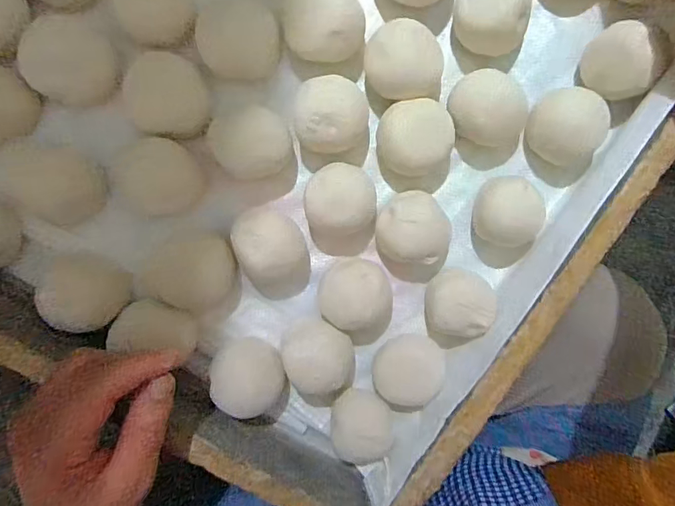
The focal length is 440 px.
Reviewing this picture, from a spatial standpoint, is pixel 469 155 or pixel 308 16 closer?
pixel 308 16

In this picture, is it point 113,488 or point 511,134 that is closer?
point 113,488

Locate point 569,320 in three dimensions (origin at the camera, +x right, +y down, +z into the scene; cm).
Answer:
(21.5, 6.3, 39.3)

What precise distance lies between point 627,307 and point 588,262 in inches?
4.11

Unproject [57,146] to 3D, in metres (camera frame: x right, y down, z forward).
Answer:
(-0.190, -0.073, 0.314)

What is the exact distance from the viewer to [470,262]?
35.3cm

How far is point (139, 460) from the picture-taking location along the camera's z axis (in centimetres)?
25.0

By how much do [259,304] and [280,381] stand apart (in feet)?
0.201

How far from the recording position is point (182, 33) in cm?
30.5

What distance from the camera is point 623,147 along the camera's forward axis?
294 millimetres

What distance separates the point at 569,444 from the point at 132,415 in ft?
1.153

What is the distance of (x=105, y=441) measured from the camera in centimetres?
24.4

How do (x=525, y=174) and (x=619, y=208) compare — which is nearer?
(x=619, y=208)

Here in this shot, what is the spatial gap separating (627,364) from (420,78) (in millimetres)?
289

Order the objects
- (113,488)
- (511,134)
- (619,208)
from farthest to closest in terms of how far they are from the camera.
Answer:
(511,134) → (619,208) → (113,488)

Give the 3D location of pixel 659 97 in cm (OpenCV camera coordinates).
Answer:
(22.2, -10.7, 28.9)

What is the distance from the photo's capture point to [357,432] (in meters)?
0.334

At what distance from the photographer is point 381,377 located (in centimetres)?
32.8

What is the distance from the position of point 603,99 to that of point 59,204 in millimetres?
394

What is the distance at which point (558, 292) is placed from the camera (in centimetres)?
29.6

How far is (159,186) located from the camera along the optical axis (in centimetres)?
32.2

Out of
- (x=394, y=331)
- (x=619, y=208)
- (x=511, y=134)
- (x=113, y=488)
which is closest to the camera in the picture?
(x=113, y=488)

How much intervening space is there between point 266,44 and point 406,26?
102 millimetres
